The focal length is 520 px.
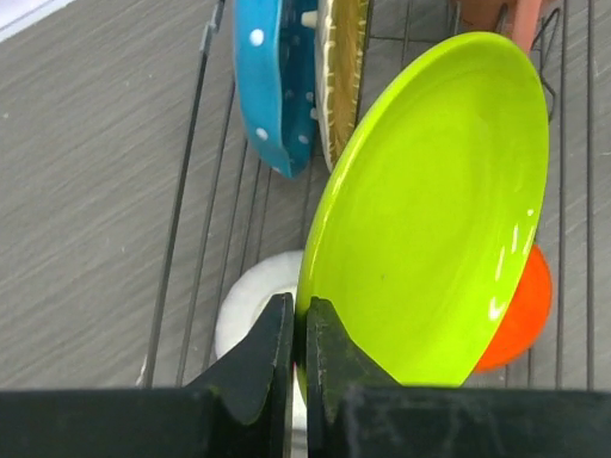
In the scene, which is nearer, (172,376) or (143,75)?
(172,376)

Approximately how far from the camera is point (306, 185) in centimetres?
41.4

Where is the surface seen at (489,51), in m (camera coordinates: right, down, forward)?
(0.056, -0.054, 0.158)

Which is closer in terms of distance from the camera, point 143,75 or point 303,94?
point 303,94

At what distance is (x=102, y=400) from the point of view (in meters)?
0.034

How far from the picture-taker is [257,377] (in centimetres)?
8.6

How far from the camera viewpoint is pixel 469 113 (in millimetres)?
175

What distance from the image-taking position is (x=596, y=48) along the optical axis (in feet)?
1.419

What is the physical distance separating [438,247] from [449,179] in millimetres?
27

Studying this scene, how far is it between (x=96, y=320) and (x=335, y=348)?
1.114 feet

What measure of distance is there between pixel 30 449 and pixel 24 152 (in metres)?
0.471

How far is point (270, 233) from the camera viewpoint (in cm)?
40.4

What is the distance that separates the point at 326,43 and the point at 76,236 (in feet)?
0.874

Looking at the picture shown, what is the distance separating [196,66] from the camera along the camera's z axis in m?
0.452

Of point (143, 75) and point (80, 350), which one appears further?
point (143, 75)

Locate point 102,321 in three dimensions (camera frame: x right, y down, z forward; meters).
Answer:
(-0.156, 0.071, 0.393)

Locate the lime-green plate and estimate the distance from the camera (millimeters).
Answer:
[433,209], 185 millimeters

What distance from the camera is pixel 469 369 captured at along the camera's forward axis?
21.4cm

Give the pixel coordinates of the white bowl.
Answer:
[245, 310]
